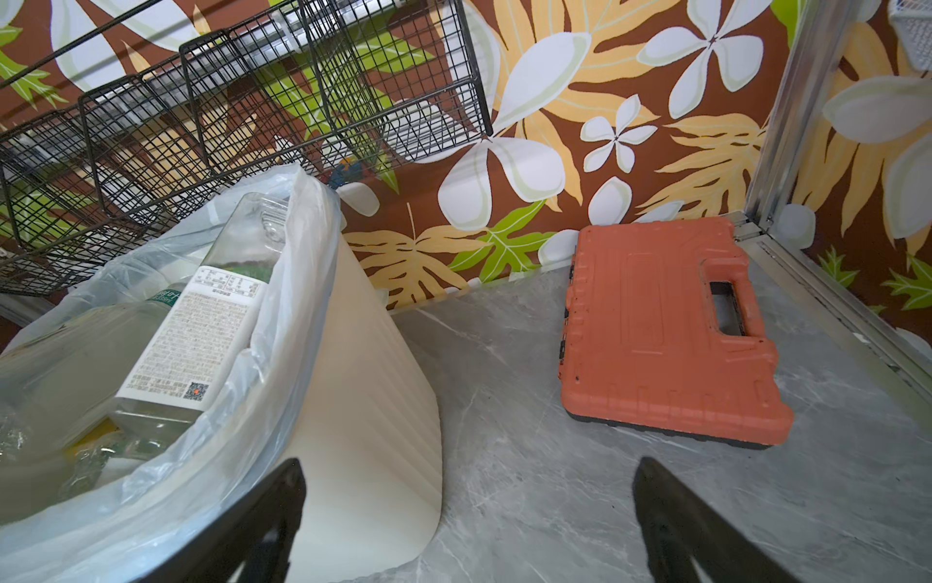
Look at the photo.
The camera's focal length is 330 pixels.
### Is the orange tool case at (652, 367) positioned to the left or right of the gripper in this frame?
right

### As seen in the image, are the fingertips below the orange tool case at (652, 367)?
yes

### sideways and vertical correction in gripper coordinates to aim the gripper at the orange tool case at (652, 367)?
right by 7.4 inches, then down by 4.9 inches

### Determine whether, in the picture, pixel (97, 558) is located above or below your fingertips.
below

